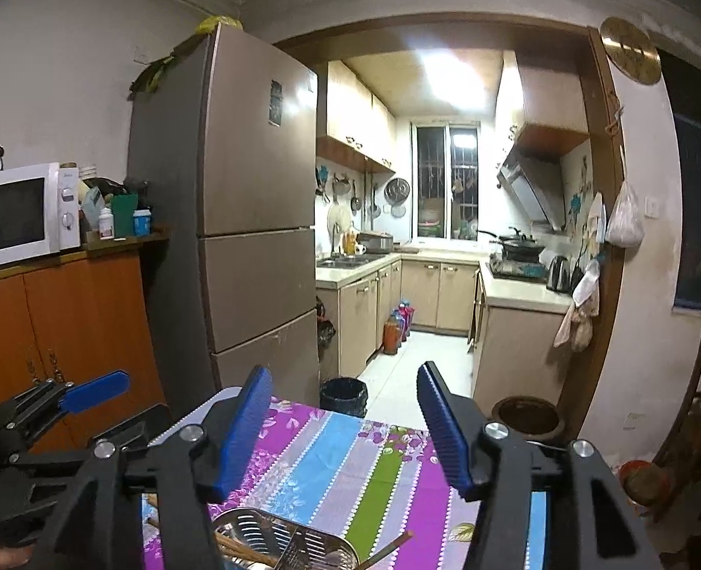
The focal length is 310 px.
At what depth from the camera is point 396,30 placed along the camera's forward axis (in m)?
1.092

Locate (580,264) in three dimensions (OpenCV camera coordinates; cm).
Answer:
(121.5, -11.8, 132.4)

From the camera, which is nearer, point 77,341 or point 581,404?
point 77,341

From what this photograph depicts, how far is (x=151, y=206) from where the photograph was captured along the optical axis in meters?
0.920

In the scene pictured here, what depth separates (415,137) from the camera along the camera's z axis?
322.0cm

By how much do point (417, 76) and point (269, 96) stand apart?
177.8cm

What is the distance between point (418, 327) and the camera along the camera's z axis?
3131 mm

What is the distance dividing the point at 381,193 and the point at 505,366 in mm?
2460

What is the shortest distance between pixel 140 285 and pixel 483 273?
1.995 metres

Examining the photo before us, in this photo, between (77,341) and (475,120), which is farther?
(475,120)

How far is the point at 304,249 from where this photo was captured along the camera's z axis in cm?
122.3

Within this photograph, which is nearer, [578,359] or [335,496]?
[335,496]

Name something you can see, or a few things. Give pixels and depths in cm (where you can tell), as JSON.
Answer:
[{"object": "fridge", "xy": [251, 204], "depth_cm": 92.8}, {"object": "refrigerator", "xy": [262, 163], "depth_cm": 94.0}, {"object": "cabinet", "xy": [73, 326]}, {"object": "microwave", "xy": [12, 216]}]

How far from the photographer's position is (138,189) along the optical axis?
2.730 feet

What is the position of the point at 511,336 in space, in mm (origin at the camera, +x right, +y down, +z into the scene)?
(801, 248, 1398)

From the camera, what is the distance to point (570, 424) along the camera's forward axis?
3.794ft

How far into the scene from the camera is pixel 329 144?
201.2cm

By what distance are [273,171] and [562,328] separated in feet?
4.521
